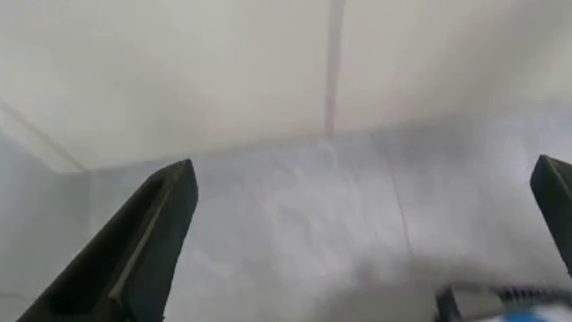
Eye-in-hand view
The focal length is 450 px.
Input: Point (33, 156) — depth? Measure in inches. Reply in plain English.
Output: It's about 26.0 inches away.
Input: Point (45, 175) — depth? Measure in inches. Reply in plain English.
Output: It's about 26.8 inches away.
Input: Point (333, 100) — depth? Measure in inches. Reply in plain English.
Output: It's about 26.4 inches away.
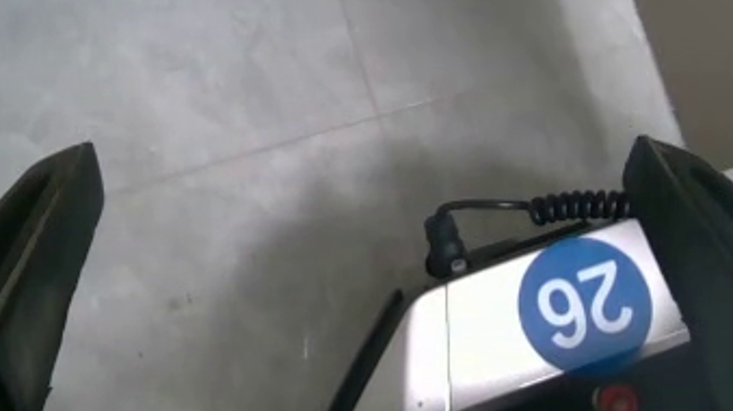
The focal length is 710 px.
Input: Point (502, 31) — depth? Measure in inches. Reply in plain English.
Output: It's about 30.6 inches away.
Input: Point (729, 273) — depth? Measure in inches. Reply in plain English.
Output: It's about 4.1 inches away.
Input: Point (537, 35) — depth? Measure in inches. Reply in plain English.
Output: It's about 30.7 inches away.
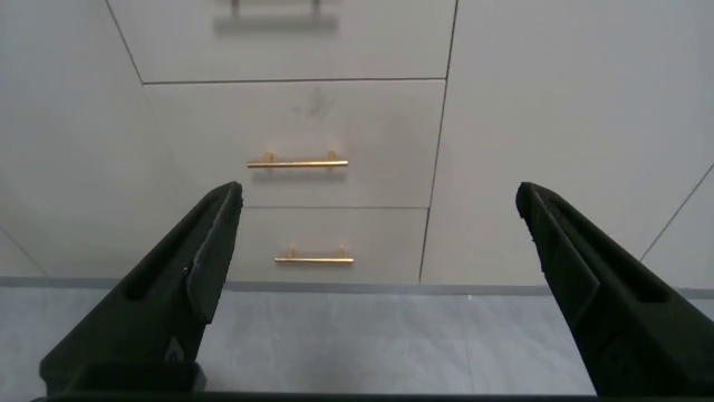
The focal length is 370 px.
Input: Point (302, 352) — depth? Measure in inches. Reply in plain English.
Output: It's about 29.7 inches away.
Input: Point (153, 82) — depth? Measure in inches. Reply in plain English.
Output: It's about 19.6 inches away.
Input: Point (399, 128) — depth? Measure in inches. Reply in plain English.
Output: It's about 20.9 inches away.
